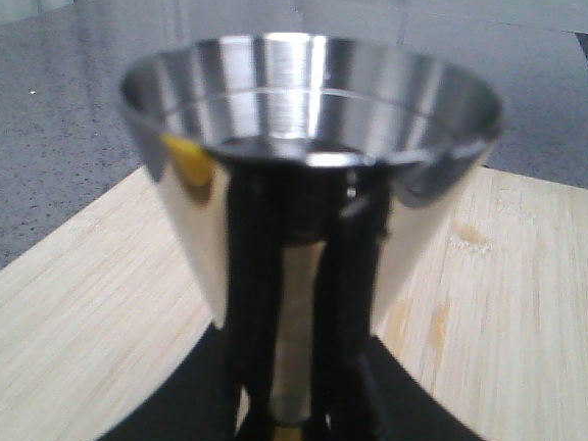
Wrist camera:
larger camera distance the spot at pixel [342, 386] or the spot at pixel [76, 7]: spot at pixel [76, 7]
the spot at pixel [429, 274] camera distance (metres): 0.235
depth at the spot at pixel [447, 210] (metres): 0.278
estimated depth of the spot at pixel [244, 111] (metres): 0.111
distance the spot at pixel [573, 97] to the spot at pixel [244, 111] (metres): 0.472
